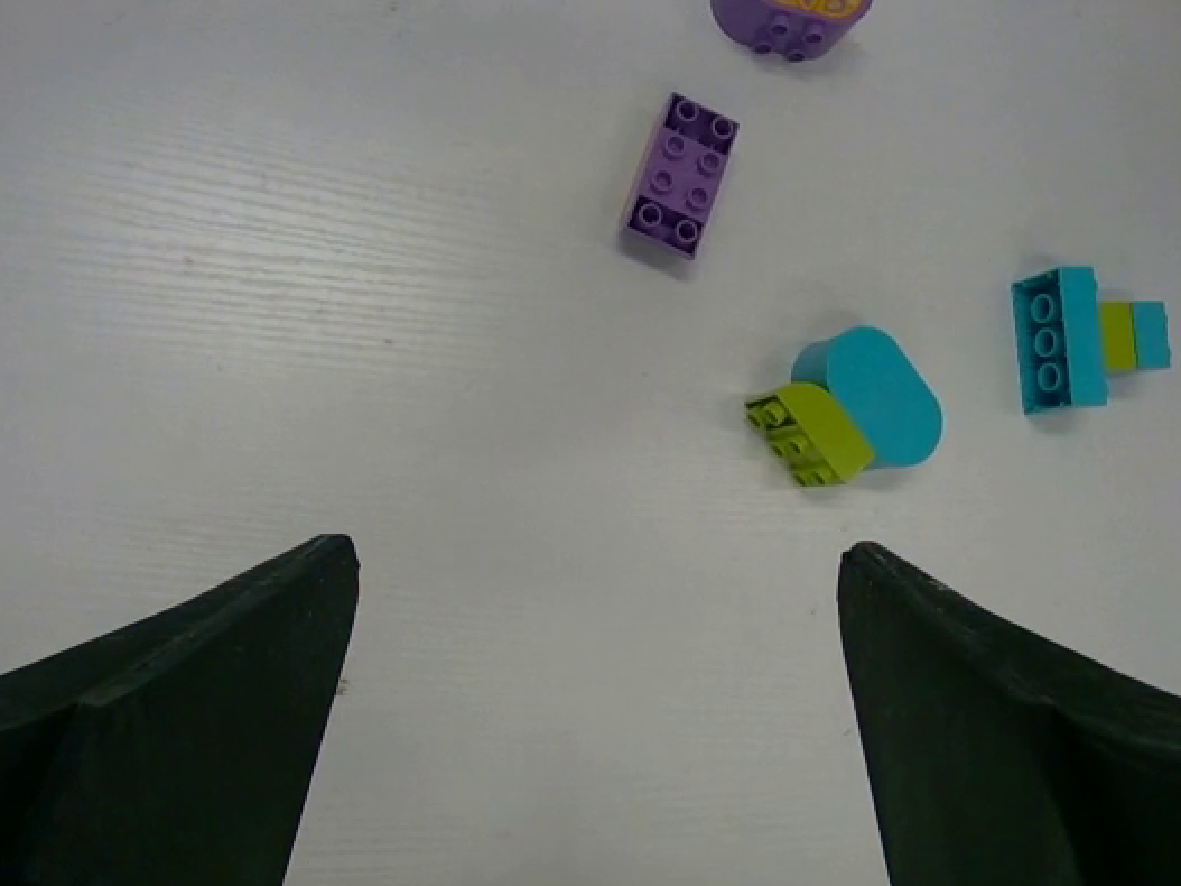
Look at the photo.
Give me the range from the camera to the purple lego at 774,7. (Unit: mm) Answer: approximately 357mm
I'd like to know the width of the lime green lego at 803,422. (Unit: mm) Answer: approximately 45mm
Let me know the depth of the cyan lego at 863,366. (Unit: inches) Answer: approximately 13.9in
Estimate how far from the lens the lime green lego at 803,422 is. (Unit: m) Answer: approximately 0.344m
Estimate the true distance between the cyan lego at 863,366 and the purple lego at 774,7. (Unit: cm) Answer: approximately 15.2cm
